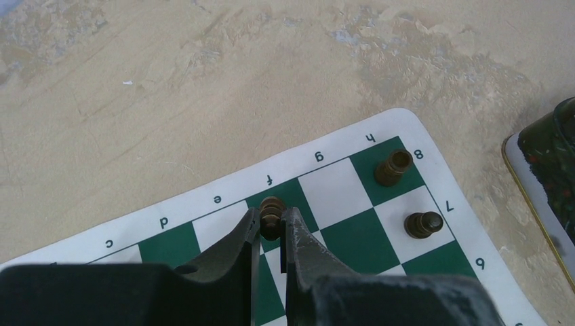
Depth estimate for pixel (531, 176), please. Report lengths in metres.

0.174

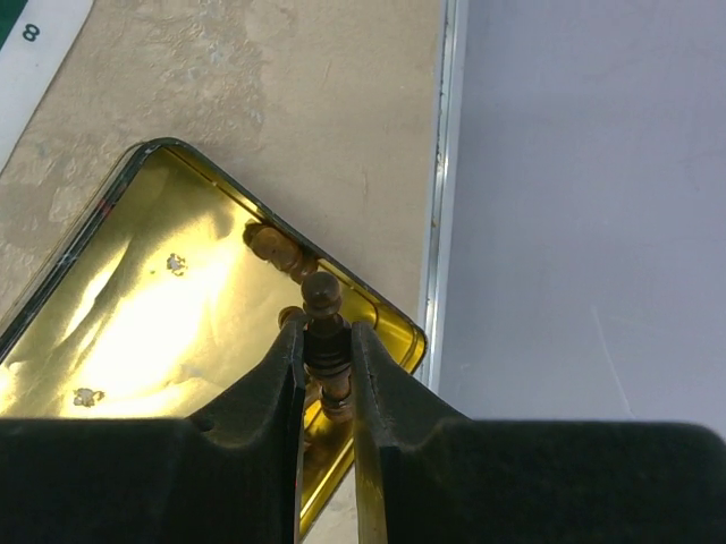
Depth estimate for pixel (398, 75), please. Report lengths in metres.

0.282

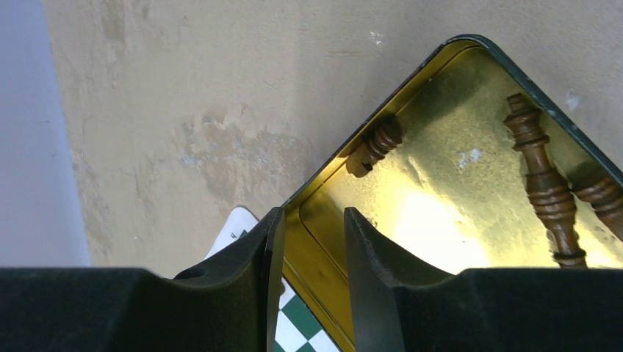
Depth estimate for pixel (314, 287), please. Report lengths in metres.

0.213

